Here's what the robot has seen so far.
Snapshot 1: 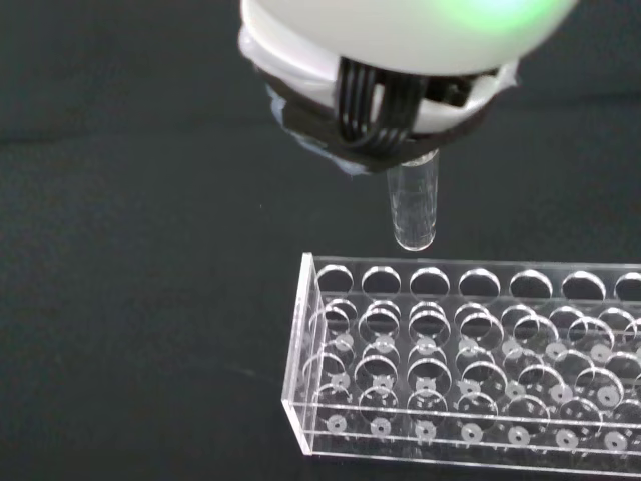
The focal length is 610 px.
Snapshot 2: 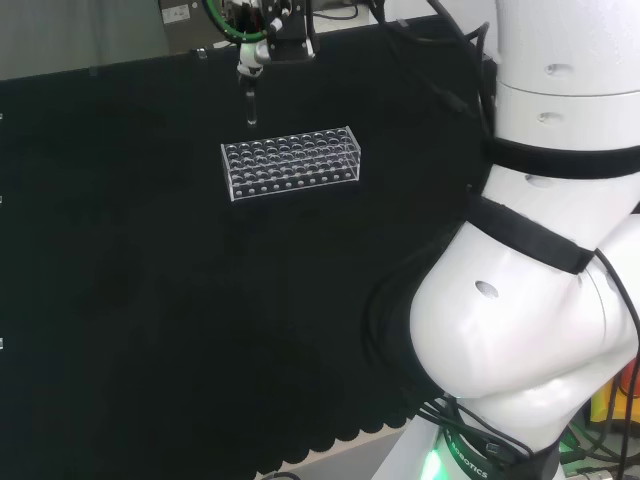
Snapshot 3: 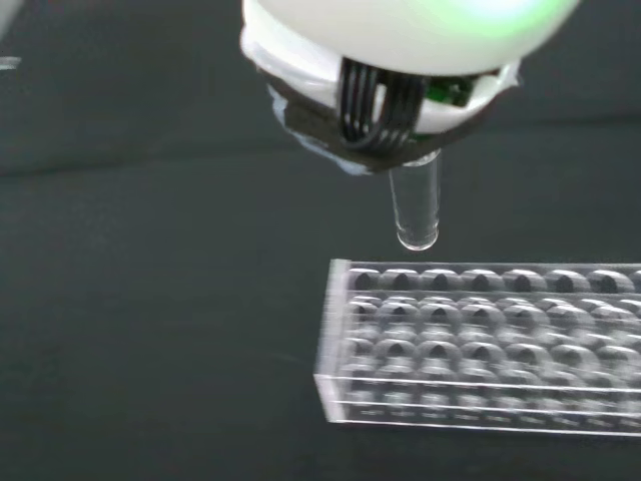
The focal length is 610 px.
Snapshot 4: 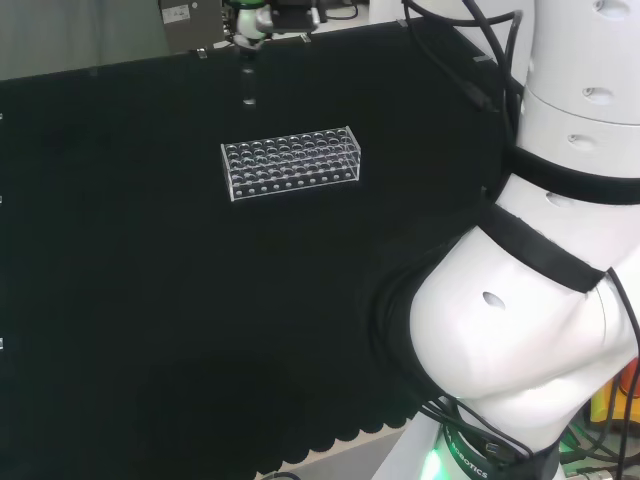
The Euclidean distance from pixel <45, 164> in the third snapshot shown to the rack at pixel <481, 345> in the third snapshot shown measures 0.432 m.
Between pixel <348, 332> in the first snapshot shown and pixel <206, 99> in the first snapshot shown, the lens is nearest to pixel <348, 332> in the first snapshot shown.
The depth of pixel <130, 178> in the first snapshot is 0.456 m.
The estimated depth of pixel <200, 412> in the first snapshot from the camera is 0.346 m.
